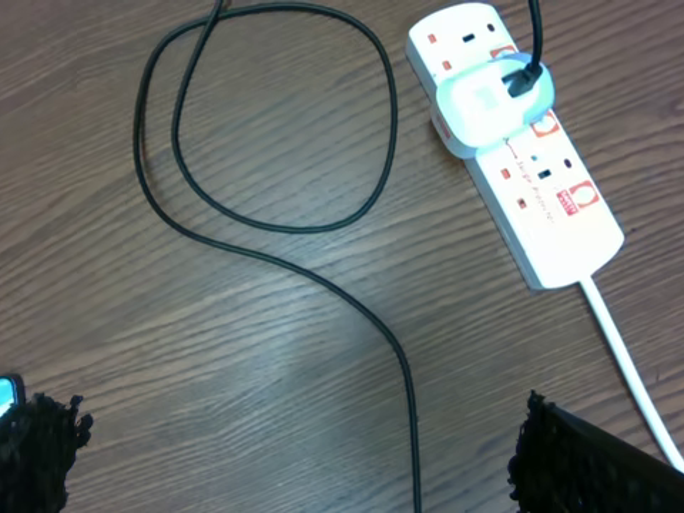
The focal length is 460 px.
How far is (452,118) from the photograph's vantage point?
11.52 inches

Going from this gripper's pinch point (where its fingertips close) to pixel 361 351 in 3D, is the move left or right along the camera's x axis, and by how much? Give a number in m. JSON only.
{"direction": "right", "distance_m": 0.022}

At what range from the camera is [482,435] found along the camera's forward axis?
0.324m

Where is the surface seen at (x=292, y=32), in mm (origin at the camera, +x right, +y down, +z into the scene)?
(-38, -174, 354)

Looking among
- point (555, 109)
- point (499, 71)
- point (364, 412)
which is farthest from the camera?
point (555, 109)

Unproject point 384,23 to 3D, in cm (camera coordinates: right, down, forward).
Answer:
(3.1, -17.8, 35.4)

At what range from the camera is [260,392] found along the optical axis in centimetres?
32.6

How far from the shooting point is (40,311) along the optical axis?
331 millimetres

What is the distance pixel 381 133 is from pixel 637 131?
0.181 m

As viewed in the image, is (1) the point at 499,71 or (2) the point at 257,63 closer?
(1) the point at 499,71

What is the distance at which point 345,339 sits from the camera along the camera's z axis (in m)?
0.330

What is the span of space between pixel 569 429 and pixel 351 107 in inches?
11.86

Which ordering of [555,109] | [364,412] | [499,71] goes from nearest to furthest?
[499,71]
[364,412]
[555,109]

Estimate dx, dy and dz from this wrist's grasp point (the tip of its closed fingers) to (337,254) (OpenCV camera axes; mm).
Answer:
(4, -36, 242)

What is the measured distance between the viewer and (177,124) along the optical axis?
34.5 centimetres

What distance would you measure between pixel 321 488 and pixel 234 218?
7.90 inches

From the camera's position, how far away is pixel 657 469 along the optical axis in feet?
0.227

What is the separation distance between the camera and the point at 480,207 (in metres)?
0.340

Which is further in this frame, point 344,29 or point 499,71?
point 344,29

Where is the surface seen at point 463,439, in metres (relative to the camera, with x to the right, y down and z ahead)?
(0.083, 0.125, 0.324)

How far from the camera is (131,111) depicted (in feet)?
1.140

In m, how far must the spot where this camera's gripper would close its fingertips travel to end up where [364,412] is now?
0.244

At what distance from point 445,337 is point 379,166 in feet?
0.430

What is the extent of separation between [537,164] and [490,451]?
0.195 meters

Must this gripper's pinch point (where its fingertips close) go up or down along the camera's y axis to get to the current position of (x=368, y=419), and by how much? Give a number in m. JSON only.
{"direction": "down", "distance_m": 0.079}

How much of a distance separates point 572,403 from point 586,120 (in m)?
0.199

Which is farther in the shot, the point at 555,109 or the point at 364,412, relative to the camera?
the point at 555,109
